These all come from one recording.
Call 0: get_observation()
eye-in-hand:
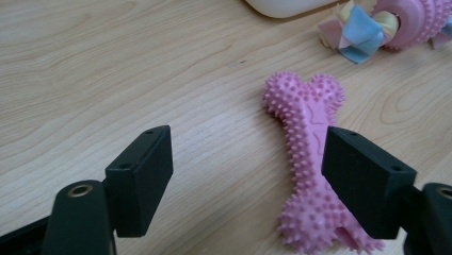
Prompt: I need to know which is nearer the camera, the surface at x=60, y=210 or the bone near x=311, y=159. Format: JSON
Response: {"result": "surface at x=60, y=210"}

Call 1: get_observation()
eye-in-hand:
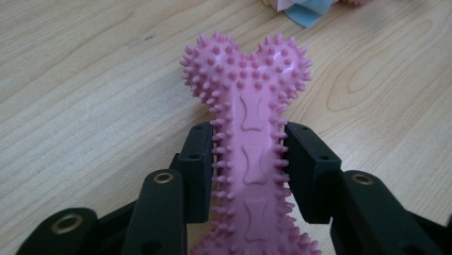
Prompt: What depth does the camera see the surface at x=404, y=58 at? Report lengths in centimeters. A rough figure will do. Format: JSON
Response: {"result_cm": 17}

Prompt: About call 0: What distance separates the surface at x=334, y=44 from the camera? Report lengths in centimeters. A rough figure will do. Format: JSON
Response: {"result_cm": 21}

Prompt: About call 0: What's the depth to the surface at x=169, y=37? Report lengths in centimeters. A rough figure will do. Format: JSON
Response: {"result_cm": 20}

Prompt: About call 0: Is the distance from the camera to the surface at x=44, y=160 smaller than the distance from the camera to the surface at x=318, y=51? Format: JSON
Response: {"result": true}

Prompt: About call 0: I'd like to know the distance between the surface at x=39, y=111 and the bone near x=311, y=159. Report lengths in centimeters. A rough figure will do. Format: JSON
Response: {"result_cm": 18}

